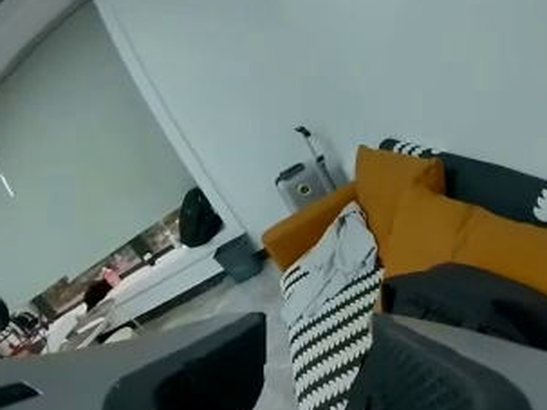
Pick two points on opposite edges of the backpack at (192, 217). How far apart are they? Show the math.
Physical span: about 43.2 cm
Edge pixels: (182, 202), (208, 241)
Span in the image = sqrt((208 - 182)^2 + (241 - 202)^2) = 47 px
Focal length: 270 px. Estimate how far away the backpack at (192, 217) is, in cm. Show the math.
Depth = focal length * physical span / span in the image = 270 * 43.2 / 47 = 248.2 cm
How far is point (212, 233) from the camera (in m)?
2.399
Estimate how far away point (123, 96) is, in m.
2.164
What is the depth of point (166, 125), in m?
2.103
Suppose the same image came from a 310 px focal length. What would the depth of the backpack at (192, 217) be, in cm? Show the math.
Depth = focal length * physical span / span in the image = 310 * 43.2 / 47 = 284.9 cm
